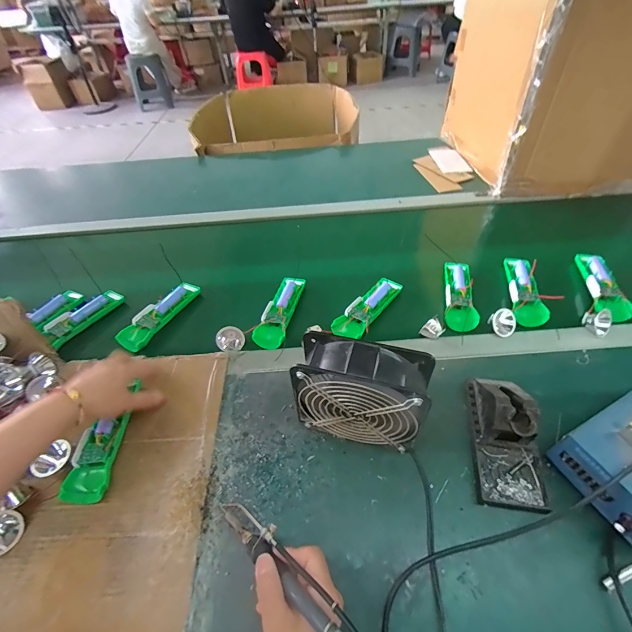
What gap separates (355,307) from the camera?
0.57 metres

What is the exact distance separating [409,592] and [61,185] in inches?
37.96

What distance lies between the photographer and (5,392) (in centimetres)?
39.7

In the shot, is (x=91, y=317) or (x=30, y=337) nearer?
(x=30, y=337)

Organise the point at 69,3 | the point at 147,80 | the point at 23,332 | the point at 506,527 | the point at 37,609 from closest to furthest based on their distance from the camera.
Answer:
1. the point at 37,609
2. the point at 506,527
3. the point at 23,332
4. the point at 69,3
5. the point at 147,80

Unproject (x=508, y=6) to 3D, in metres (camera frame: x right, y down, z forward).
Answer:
(0.385, -0.618, 0.694)

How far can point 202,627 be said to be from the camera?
0.32 m

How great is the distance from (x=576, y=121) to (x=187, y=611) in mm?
965

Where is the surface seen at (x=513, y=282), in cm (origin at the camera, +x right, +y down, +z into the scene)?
(33.6, -5.6, 59.1)

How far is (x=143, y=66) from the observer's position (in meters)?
1.93

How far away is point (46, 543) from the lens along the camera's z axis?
347 millimetres

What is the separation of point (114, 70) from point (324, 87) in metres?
1.38

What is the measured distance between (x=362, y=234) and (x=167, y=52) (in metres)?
2.15

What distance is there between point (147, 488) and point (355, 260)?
521 mm

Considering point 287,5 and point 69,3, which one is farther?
point 287,5

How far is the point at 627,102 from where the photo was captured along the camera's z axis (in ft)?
2.11

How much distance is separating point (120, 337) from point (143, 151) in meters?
2.07

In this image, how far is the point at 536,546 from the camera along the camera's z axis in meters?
0.37

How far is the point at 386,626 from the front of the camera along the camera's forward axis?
32.4cm

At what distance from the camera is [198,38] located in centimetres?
224.2

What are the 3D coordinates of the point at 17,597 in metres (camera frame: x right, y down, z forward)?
(-0.272, 0.257, 0.317)

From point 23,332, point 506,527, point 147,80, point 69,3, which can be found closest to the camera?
point 506,527

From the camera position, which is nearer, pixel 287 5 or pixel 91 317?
pixel 91 317
